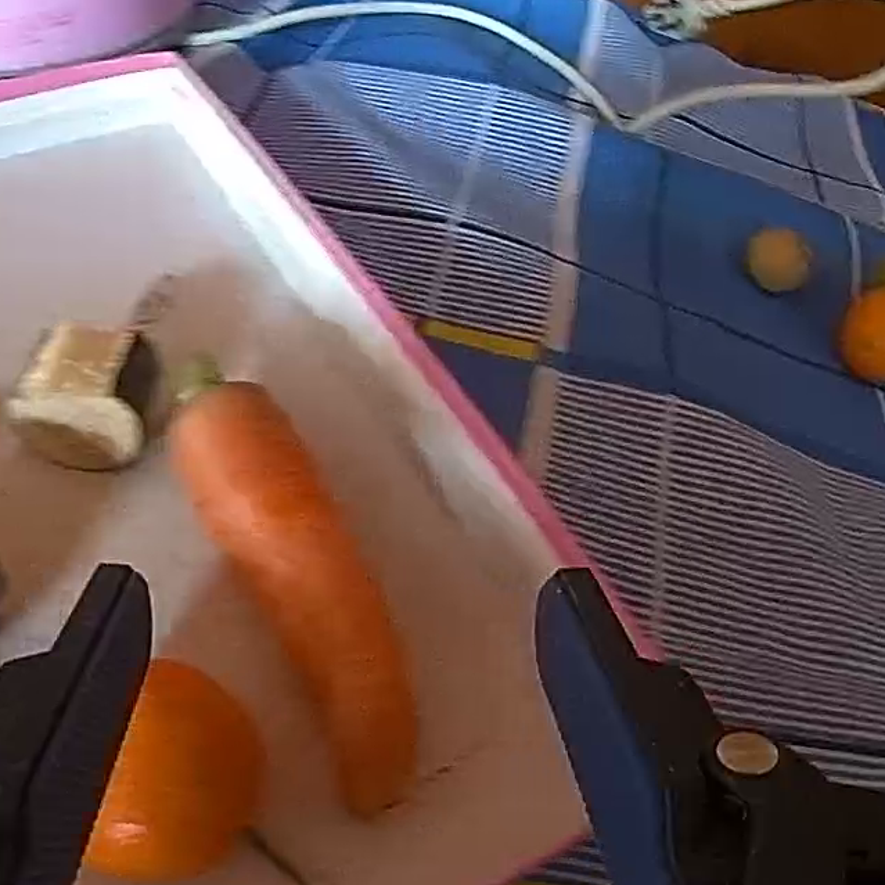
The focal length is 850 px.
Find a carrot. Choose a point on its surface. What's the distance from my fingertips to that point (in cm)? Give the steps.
Where the fingertips would meet: pixel (336, 579), depth: about 13.1 cm
Carrot: pixel (306, 583), depth: about 16.4 cm
Forward = object depth - fingertip depth = 16.4 - 13.1 = 3.3 cm
Right of the fingertips: about -0.6 cm
Down from the fingertips: about 1.0 cm
Distance = sqrt(forward^2 + right^2 + down^2) = sqrt(3.3^2 + (-0.6)^2 + 1.0^2) = 3.5 cm
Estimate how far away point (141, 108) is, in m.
0.315
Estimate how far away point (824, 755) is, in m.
0.165
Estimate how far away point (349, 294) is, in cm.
22.4
